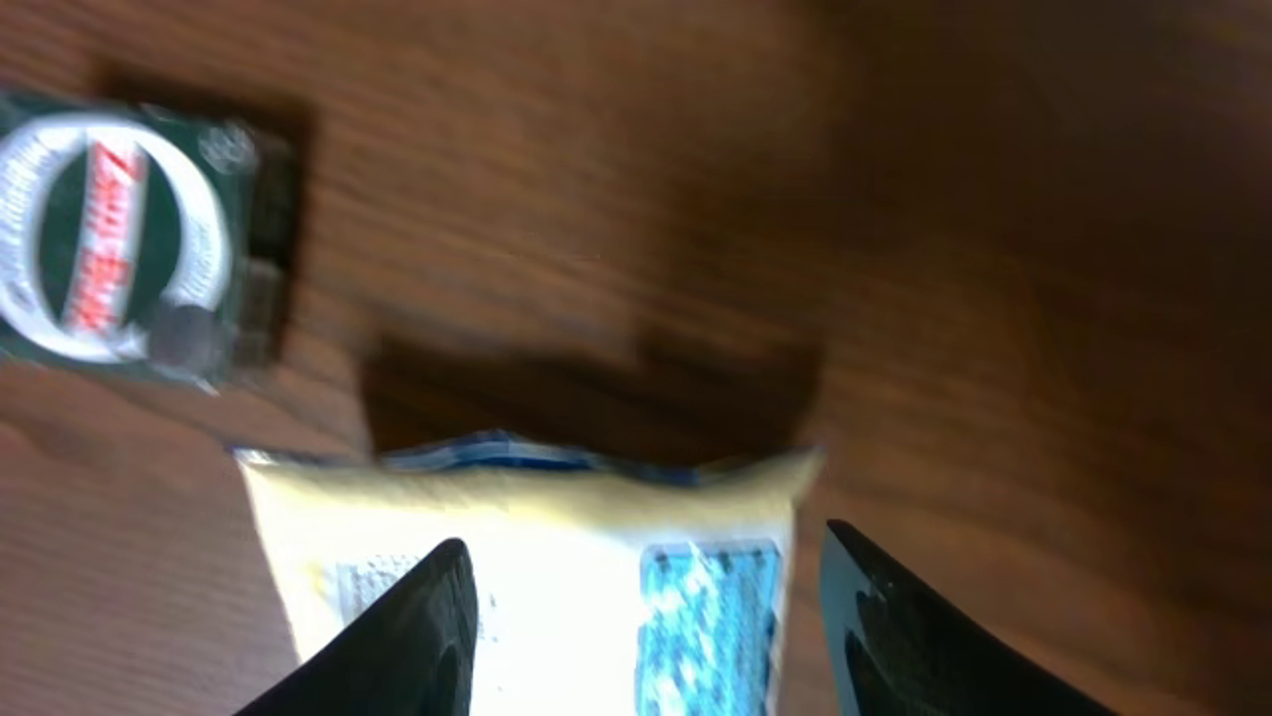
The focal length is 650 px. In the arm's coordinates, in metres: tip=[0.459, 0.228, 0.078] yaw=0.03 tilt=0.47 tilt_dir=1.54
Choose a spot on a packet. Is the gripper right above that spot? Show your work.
Packet: at (617, 539)
Spot straight below the gripper: (624, 531)
Gap right in the picture ≈ -0.001 m
Gap up in the picture ≈ -0.002 m
Picture right, in the arm's axes = (cos(yaw), sin(yaw)) = (cos(0.03), sin(0.03)) = (1.000, 0.030)
Picture up, in the arm's axes = (-sin(yaw), cos(yaw)) = (-0.030, 1.000)
Move = gap right × picture right + gap up × picture up = -0.001 × (1.000, 0.030) + (-0.002) × (-0.030, 1.000) = (-0.001, -0.002) m
Target = tip + move = (0.459, 0.228) + (-0.001, -0.002) = (0.458, 0.226) m
Length of the move = √((-0.001)² + (-0.002)²) = 0.002 m
Lined up (within 0.02 m)? 0.002 < 0.02, so yes
